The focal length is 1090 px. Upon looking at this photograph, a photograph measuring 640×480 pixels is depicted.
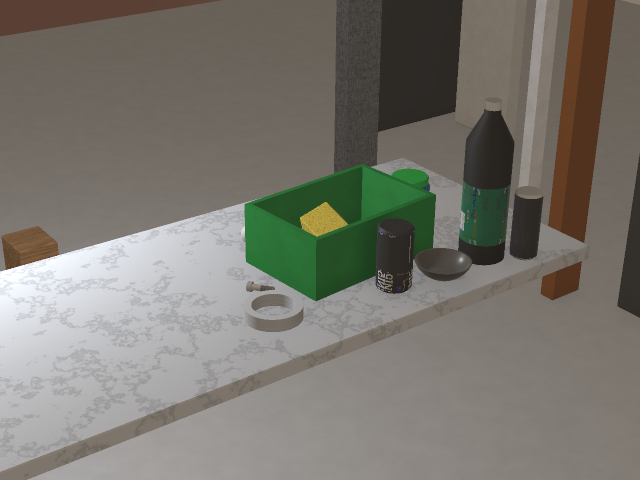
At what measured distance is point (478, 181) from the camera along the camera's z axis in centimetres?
198.0

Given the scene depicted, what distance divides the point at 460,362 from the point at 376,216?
1.266 m

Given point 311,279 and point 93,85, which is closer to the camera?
point 311,279

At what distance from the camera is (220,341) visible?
1.798 metres

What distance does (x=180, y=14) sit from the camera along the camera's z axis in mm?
6570

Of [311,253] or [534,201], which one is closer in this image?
[311,253]

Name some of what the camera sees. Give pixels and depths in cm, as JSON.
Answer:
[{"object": "can", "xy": [526, 222], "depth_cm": 203.0}, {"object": "bowl", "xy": [443, 263], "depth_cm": 204.0}]

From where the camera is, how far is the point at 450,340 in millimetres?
3229

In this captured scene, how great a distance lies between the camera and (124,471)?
2.668 metres

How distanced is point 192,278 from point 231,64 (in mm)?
3814

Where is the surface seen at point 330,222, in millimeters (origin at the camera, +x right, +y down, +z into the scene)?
(19, -32, 1981)

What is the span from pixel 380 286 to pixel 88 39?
4.512 metres

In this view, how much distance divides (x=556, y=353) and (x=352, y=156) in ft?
3.675

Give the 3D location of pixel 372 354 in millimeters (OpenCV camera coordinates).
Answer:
(152, 332, 3157)

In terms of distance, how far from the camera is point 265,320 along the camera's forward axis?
5.963 ft

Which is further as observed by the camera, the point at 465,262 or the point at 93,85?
the point at 93,85

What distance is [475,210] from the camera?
200.7cm

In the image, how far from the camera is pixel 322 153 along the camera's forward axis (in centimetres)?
456.1
